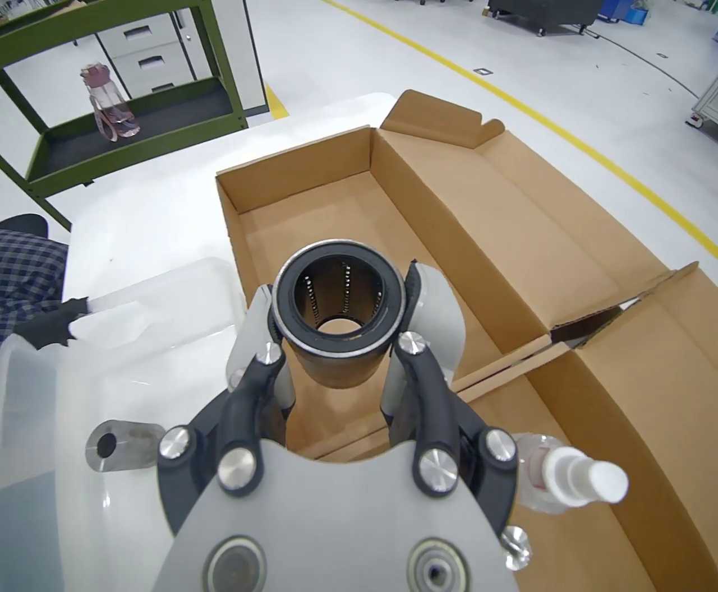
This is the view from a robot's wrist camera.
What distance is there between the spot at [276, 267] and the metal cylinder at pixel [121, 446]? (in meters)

About 0.214 meters apart.

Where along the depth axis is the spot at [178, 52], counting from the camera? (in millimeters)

Looks like 1448 millimeters.

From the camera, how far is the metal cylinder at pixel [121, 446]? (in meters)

Close to 0.198 meters.

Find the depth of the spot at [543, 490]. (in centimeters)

Approximately 12.0 centimeters.

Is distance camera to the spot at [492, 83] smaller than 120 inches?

Yes

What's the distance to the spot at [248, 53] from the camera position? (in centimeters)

157.6 centimeters or so.

